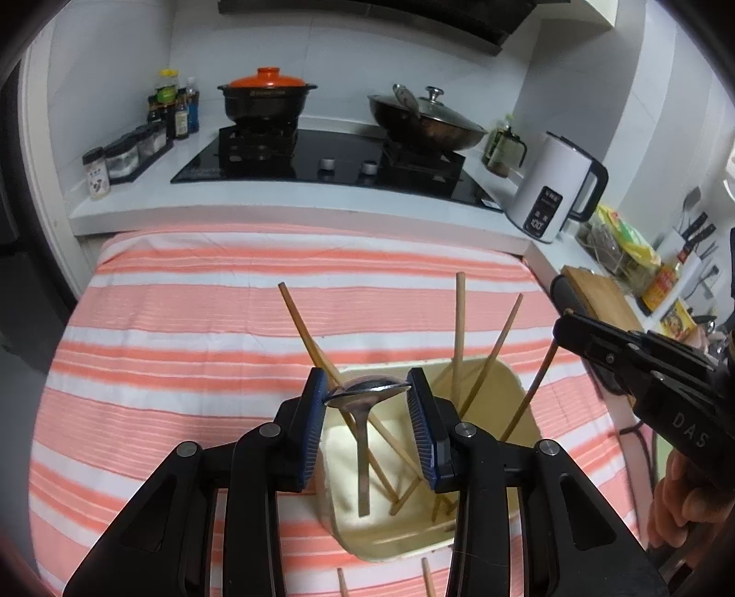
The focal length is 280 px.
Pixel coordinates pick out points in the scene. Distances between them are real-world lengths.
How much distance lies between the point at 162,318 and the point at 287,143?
0.49m

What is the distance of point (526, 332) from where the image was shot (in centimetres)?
41.8

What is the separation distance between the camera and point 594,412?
0.32 m

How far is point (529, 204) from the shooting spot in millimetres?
522

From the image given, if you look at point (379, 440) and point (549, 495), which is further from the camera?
point (379, 440)

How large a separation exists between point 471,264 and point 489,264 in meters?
0.05

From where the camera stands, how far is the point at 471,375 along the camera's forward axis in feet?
0.72

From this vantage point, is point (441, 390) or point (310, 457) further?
point (441, 390)

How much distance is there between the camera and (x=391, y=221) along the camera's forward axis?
482 millimetres

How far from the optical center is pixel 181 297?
0.34 meters

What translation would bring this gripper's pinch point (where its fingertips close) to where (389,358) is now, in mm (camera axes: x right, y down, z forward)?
(30, 31, 209)

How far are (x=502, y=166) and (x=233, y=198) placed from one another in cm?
91.0

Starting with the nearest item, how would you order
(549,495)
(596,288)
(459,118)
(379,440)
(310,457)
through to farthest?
(549,495) < (310,457) < (379,440) < (596,288) < (459,118)

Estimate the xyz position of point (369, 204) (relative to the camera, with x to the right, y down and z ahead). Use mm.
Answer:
(7, -176, 484)

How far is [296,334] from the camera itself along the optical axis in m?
0.34

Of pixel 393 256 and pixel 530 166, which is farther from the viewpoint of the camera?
pixel 530 166

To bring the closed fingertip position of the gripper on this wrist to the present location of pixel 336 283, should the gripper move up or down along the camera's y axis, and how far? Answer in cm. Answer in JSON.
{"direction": "up", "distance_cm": 6.5}

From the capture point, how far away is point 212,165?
50.0 centimetres

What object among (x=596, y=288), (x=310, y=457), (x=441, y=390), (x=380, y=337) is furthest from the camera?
(x=596, y=288)

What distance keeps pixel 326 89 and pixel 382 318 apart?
2.679 ft

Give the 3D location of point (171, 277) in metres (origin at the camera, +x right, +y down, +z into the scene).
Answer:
(-0.290, -0.040, 0.352)

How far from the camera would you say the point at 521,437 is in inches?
7.16

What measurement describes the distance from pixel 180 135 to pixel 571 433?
116.9 centimetres

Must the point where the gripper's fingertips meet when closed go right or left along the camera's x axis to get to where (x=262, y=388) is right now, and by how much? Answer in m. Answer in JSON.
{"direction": "left", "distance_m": 0.110}

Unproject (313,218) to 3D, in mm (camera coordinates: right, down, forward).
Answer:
(-86, -142, 455)

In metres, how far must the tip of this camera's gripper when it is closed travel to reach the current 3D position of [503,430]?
0.15

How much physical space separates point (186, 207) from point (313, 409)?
0.46 m
